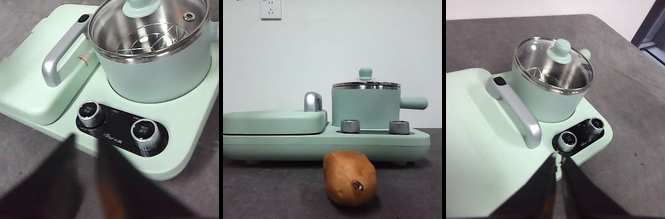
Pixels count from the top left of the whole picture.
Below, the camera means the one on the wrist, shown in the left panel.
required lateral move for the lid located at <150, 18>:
right
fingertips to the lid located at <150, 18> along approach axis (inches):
9.9
